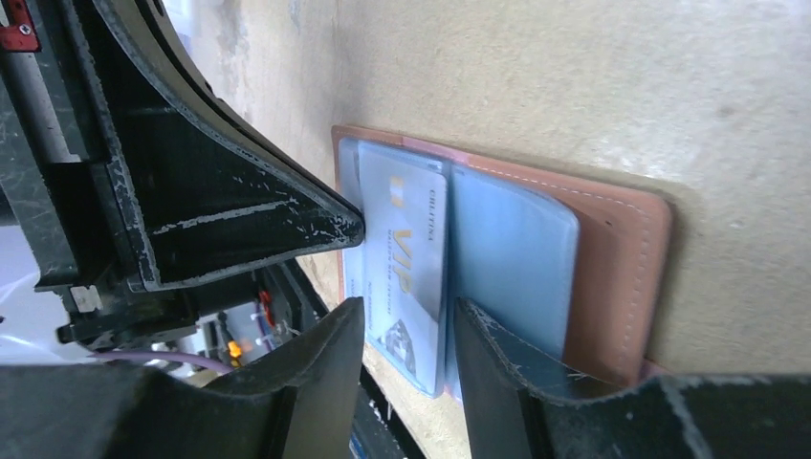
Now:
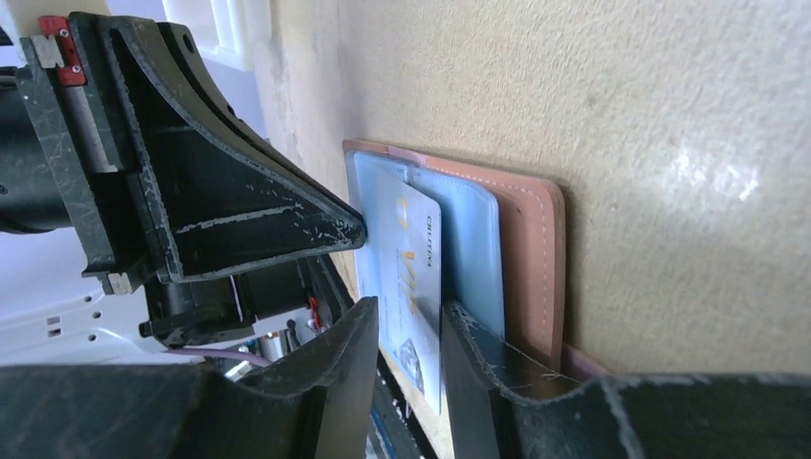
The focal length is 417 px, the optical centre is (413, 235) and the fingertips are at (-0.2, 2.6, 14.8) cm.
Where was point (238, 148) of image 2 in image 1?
[228, 135]
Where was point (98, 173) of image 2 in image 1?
[54, 164]
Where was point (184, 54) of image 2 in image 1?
[155, 18]
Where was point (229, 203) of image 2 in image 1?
[212, 198]
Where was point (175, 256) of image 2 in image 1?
[151, 261]
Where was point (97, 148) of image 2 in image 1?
[53, 132]
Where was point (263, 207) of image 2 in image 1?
[253, 202]
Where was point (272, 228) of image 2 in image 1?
[262, 225]
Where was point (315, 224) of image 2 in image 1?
[310, 220]
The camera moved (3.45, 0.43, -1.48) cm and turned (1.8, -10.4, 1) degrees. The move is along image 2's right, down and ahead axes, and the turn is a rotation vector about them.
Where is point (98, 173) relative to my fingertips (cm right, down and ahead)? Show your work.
Match in image 1: (54, 164)
Lens distortion: small
Without the rotation = (54, 164) rotated by (-1.8, 10.4, -1) degrees = (169, 190)
Disparity in x = 169 - 98 = 71 px
Pixels from centre = 169 - 413 = -244 px
Depth = (focal length * move right - pixels from centre * move ahead) / disparity = (417 * 3.45 - (-244) * (-1.48)) / 71 = (1438.65 - 361.12) / 71 = 1077.53 / 71 = 15.2 cm
Right of the camera ≈ -11.7 cm
Down from the camera ≈ -2.3 cm
From the fingertips = (right, down, depth) - fingertips = (-11.7, -2.3, 15.2) - (-0.2, 2.6, 14.8) = (-11.5, -4.9, 0.4) cm
Between the fingers? no
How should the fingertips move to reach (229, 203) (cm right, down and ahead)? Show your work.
Match in image 1: (212, 198)
Lens distortion: small
Without the rotation = (212, 198) rotated by (-1.8, 10.4, -1) degrees = (299, 216)
Disparity in x = 299 - 229 = 70 px
Pixels from centre = 299 - 413 = -114 px
Depth = (focal length * move right - pixels from centre * move ahead) / disparity = (417 * 3.45 - (-114) * (-1.48)) / 70 = (1438.65 - 168.72) / 70 = 1269.93 / 70 = 18.1 cm
Right of the camera = (x - centre x) * depth / focal length = (229 - 413) * 18.1 / 417 = -8.0 cm
Down from the camera = (y - centre y) * depth / focal length = (203 - 235) * 18.1 / 417 = -1.4 cm
From the fingertips = (right, down, depth) - fingertips = (-8.0, -1.4, 18.1) - (-0.2, 2.6, 14.8) = (-7.8, -4.0, 3.3) cm
Between the fingers? no
